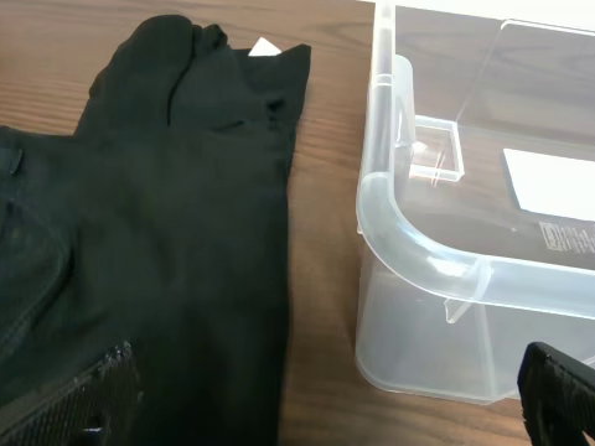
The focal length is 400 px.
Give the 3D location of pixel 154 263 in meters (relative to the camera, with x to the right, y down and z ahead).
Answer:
(-0.076, 0.021, 0.218)

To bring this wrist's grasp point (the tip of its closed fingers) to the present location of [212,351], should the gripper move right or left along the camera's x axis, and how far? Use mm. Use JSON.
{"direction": "left", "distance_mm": 45}

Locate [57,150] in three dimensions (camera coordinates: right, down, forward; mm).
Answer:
(-141, -43, 244)

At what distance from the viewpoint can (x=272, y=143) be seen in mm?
284

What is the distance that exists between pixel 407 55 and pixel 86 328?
0.964 feet

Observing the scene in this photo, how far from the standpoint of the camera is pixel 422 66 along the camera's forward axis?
32.5cm

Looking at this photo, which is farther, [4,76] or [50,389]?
[4,76]

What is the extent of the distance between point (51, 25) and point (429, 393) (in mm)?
498

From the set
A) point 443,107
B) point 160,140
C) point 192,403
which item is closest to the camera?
point 192,403

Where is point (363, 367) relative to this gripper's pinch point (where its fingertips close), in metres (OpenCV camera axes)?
(0.031, 0.042, 0.114)

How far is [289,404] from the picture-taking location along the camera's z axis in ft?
0.66

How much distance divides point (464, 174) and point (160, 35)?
270 millimetres

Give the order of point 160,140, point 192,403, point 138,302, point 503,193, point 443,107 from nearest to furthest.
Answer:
1. point 192,403
2. point 138,302
3. point 160,140
4. point 503,193
5. point 443,107

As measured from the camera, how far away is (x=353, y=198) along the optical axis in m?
0.30

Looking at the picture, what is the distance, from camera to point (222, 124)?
0.941ft

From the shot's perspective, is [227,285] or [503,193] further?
[503,193]

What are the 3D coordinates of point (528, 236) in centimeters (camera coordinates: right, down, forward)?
(16.6, 0.9, 27.9)

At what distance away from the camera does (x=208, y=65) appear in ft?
1.06

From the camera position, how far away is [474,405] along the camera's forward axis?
8.06 inches

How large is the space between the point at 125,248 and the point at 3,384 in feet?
0.26

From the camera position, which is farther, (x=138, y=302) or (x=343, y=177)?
(x=343, y=177)

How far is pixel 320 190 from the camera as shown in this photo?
300mm

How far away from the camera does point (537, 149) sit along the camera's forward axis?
34.3 centimetres

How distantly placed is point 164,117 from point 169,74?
0.05 metres

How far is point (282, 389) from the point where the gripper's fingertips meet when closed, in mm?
122

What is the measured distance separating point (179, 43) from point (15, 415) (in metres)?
0.32

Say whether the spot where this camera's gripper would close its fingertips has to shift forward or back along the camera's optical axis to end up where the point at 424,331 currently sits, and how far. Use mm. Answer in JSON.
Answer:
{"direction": "forward", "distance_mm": 83}
